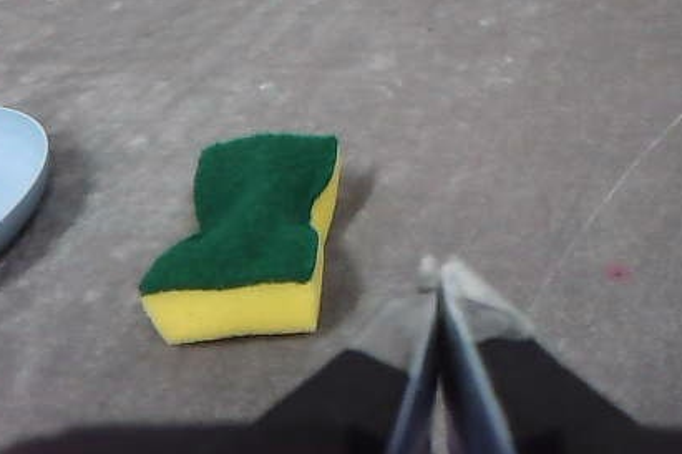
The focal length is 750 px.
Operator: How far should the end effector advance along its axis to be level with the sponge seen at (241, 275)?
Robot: 5.1 in.
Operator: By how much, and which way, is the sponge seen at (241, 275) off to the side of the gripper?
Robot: 3.0 in to the left.
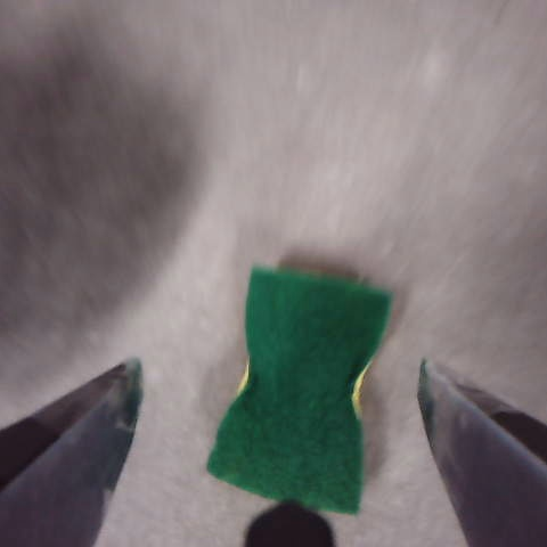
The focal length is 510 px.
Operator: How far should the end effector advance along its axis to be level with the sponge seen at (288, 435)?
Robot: 2.7 in.
